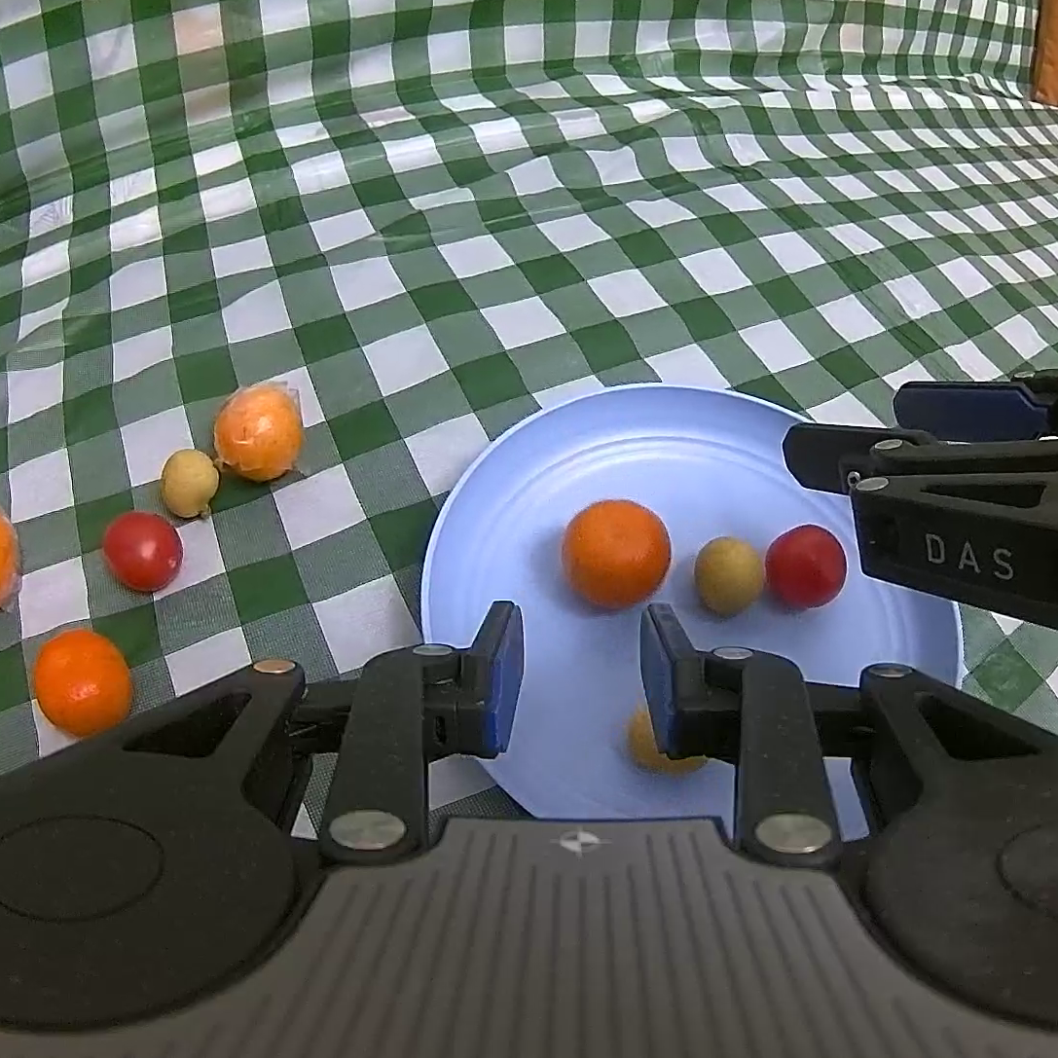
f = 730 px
[request] At which pixel can you see a checked cloth, and how far away, in millimetres?
[reply] x=605, y=136, 479 millimeters
[request] Locate the pale blue plate and estimate the distance from the camera (millimetres).
[reply] x=508, y=496, 280 millimeters
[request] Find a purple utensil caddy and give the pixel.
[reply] There isn't a purple utensil caddy in this view.
[request] How wide is the yellowish fruit near x=729, y=574 where the fingers would close on it in millimetres?
[reply] 27 millimeters
